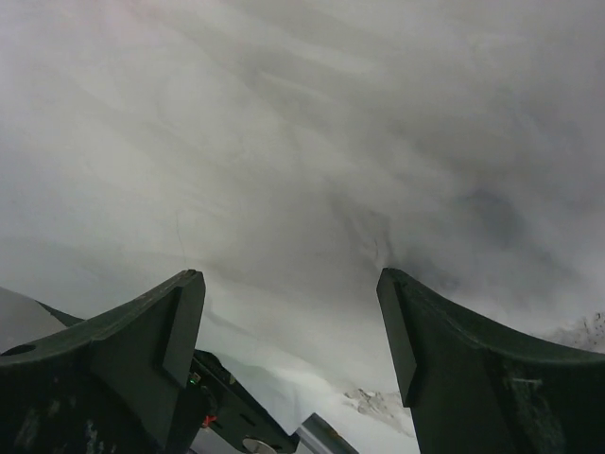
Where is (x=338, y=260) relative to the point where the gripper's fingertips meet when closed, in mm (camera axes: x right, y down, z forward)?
(20, -6, 9)

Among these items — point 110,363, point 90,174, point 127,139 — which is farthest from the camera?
point 90,174

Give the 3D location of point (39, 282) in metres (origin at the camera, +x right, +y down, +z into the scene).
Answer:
(-0.197, 0.039, 0.271)

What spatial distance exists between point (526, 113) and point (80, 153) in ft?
0.598

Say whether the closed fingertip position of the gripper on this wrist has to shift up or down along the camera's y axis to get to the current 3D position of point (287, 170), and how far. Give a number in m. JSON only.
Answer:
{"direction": "up", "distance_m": 0.042}

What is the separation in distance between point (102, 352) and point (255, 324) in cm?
13.5

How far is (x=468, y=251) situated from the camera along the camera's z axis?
0.440ft

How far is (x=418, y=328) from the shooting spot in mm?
106

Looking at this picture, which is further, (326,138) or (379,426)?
(379,426)

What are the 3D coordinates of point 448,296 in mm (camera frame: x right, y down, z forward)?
(58, 27, 150)

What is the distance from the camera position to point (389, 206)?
5.29 inches

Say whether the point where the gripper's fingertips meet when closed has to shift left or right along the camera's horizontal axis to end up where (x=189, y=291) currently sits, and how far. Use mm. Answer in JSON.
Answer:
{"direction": "left", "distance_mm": 36}

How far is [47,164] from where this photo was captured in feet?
0.610

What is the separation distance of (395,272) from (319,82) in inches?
2.81

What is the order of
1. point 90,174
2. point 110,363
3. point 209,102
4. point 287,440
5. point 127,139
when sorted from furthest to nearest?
1. point 287,440
2. point 90,174
3. point 127,139
4. point 209,102
5. point 110,363

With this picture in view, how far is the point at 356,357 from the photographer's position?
0.194 metres

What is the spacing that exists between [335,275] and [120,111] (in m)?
0.113

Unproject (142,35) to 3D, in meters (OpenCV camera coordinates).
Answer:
(-0.057, -0.067, 0.127)

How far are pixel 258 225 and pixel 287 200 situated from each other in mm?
22

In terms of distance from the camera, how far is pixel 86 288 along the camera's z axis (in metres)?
0.238

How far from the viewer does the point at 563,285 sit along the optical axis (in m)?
0.129

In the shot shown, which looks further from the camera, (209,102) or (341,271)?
(341,271)

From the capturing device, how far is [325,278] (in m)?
0.167

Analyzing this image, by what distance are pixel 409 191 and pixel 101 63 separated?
0.409 ft

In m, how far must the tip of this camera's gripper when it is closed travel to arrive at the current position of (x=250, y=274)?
0.040

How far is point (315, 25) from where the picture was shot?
10.7cm

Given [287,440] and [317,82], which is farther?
[287,440]
